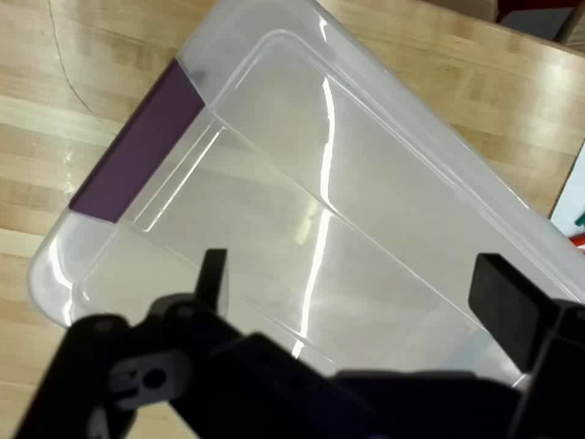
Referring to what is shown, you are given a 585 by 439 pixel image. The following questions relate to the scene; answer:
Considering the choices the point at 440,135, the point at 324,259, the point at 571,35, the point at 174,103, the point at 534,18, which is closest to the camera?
the point at 174,103

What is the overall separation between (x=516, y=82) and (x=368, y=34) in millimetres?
165

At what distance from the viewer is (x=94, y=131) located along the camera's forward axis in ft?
1.365

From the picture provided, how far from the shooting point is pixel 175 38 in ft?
1.319

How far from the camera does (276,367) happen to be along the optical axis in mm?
87

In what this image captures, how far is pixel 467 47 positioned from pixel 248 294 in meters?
0.331

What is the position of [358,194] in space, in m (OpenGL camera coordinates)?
(0.067, 0.025, -0.459)

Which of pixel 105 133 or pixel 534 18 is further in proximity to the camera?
pixel 534 18

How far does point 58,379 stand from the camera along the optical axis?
0.086m

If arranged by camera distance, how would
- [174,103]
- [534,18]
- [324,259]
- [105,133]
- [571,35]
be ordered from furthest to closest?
[534,18] → [571,35] → [324,259] → [105,133] → [174,103]

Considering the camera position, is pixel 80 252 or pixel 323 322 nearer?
pixel 80 252

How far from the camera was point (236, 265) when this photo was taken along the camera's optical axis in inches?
17.92

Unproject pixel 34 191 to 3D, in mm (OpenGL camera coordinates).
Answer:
(-253, 27, -425)

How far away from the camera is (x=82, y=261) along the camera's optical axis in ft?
0.972

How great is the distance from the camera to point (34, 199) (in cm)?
42.8

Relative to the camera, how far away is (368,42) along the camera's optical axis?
0.432 m

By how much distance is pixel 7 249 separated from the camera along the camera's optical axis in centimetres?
43.9

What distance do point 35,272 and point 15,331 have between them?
0.235 meters

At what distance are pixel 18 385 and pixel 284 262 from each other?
33.5 centimetres

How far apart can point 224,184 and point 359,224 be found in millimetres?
146

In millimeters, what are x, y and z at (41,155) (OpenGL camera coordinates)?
(-240, 62, -415)

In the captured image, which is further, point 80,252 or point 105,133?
point 105,133

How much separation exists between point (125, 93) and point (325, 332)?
1.057ft
